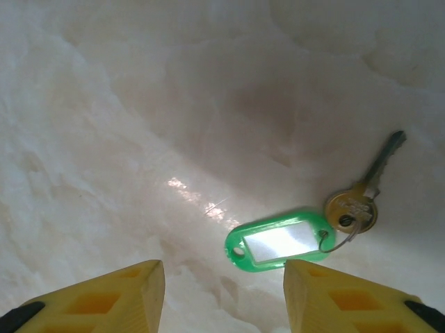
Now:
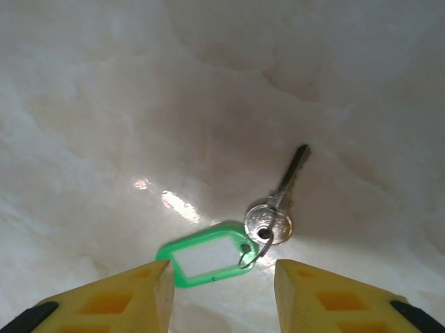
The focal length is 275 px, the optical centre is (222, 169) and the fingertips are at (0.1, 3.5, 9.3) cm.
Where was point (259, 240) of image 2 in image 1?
[340, 227]
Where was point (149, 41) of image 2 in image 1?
[245, 24]
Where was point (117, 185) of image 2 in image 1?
[194, 166]
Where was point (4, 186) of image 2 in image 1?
[83, 163]
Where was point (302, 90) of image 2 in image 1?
[404, 74]
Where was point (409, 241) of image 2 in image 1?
out of view
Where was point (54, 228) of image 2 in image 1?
[125, 206]
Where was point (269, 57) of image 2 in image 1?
[371, 39]
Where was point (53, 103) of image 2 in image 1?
[141, 84]
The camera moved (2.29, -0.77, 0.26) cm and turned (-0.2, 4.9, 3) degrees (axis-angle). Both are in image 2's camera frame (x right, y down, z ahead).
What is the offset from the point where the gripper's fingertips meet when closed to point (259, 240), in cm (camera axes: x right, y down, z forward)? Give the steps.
Match in image 1: (340, 227)
Lens distortion: small
Corrected for the turn = (340, 227) rotated by (0.2, -4.9, -3) degrees = (316, 219)
Parallax in x = 316 - 259 = 57 px
Pixels from centre = 316 - 222 = 94 px
Depth = (focal length * move right - pixels from centre * move ahead) / parallax = (275 * 2.29 - 94 * 0.26) / 57 = (629.75 - 24.44) / 57 = 605.31 / 57 = 10.6 cm
Right of the camera = (x - centre x) * depth / focal length = (259 - 222) * 10.6 / 275 = 1.4 cm
Down from the camera = (y - centre y) * depth / focal length = (240 - 169) * 10.6 / 275 = 2.7 cm
Offset = (right, down, depth) - fingertips = (1.4, 2.7, 10.6) - (0.1, 3.5, 9.3) = (1.3, -0.8, 1.3) cm
If I closed now, would that point be between the fingertips? maybe
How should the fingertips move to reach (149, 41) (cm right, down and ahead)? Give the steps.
Match in image 1: (245, 24)
Lens distortion: small
Corrected for the turn = (245, 24) rotated by (0.2, -4.9, -3) degrees = (214, 23)
Parallax in x = 214 - 149 = 65 px
Pixels from centre = 214 - 222 = -8 px
Depth = (focal length * move right - pixels from centre * move ahead) / parallax = (275 * 2.29 - (-8) * 0.26) / 65 = (629.75 - (-2.08)) / 65 = 631.83 / 65 = 9.7 cm
Right of the camera = (x - centre x) * depth / focal length = (149 - 222) * 9.7 / 275 = -2.6 cm
Down from the camera = (y - centre y) * depth / focal length = (41 - 169) * 9.7 / 275 = -4.5 cm
Offset = (right, down, depth) - fingertips = (-2.6, -4.5, 9.7) - (0.1, 3.5, 9.3) = (-2.7, -8.0, 0.4) cm
If I closed now, would that point be between the fingertips? no
